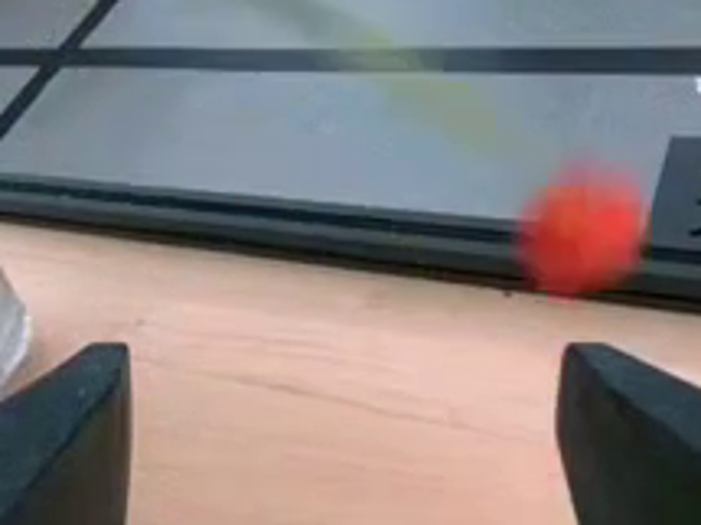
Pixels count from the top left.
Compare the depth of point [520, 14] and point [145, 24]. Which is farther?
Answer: Point [145, 24].
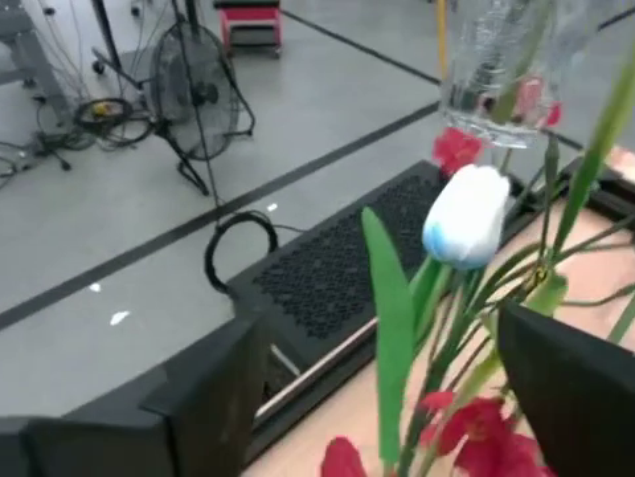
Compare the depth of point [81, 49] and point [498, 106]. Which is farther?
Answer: Point [81, 49].
